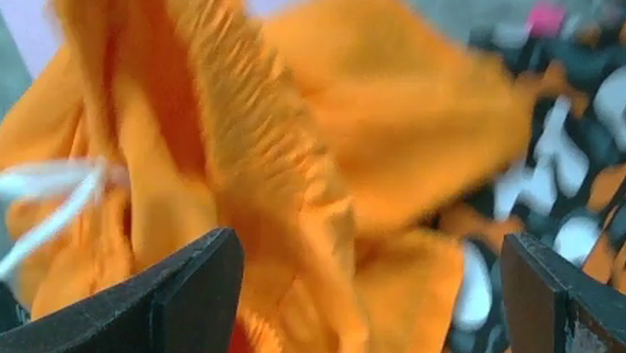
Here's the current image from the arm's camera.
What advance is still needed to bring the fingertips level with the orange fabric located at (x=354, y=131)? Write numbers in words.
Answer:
seventeen centimetres
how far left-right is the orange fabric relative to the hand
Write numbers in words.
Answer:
left two centimetres
